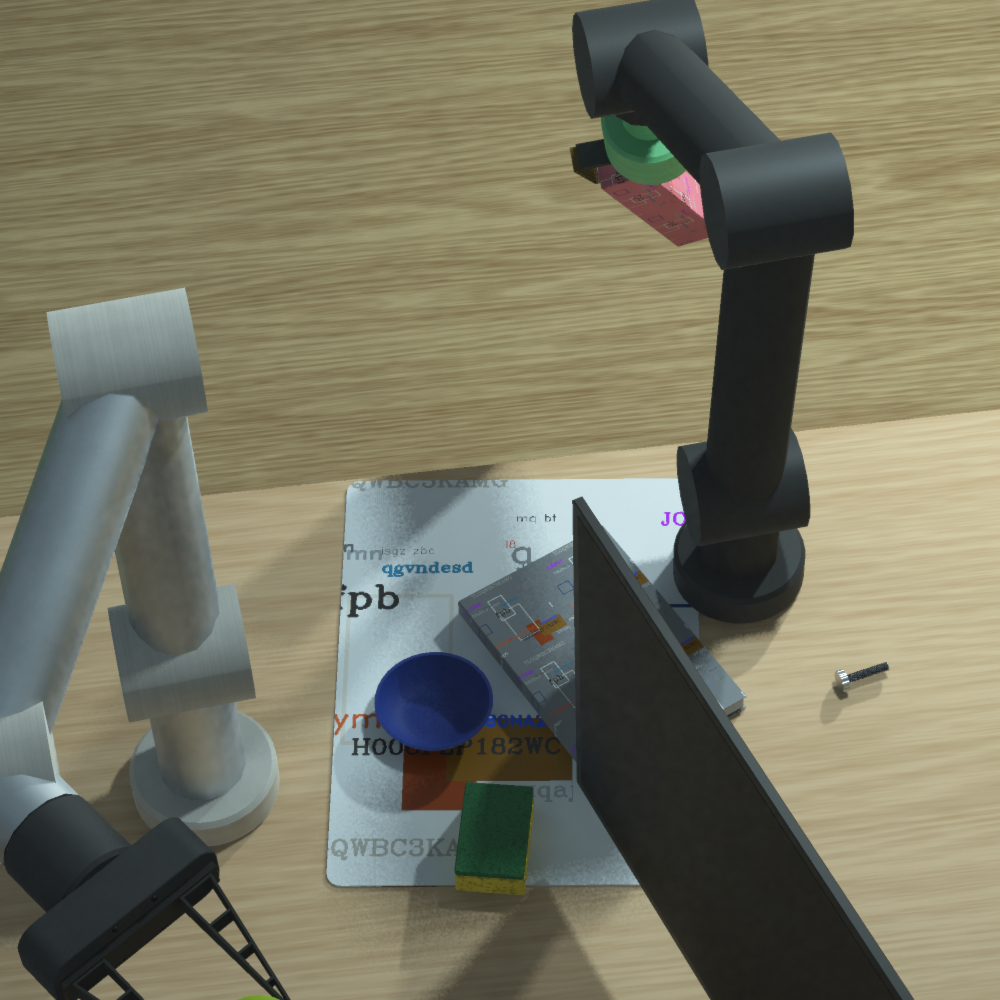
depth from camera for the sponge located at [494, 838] 2.56 m
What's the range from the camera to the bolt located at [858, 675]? 2.67 m
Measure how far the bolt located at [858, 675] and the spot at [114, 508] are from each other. 0.73 m
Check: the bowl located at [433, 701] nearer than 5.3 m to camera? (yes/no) yes
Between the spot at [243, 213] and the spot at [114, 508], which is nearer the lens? the spot at [114, 508]
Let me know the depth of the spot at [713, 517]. 2.62 m
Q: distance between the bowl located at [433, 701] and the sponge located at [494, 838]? 0.17 m
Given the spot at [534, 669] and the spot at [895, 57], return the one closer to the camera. the spot at [534, 669]
